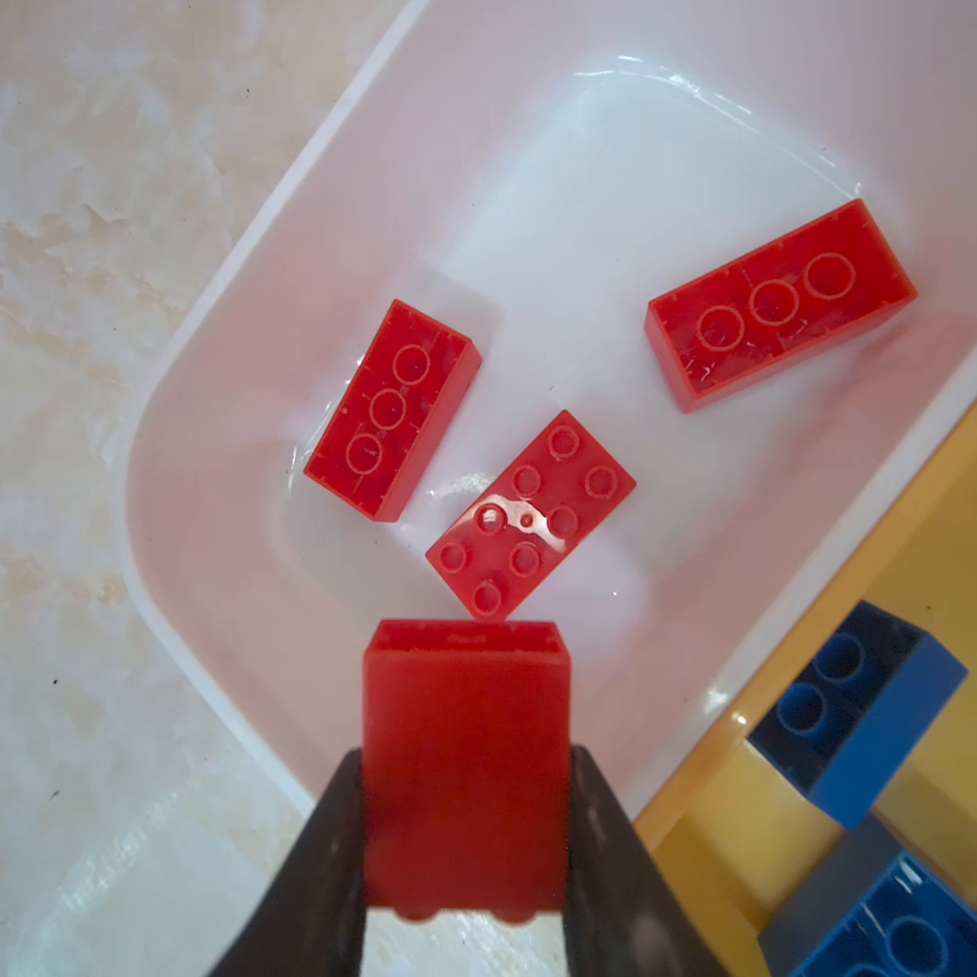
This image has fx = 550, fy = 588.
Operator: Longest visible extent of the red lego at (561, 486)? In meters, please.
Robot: 0.062 m
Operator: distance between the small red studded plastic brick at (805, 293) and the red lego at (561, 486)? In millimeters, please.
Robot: 87 mm
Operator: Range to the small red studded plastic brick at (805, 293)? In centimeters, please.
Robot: 15.8 cm
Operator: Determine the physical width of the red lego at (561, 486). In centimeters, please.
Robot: 3.1 cm
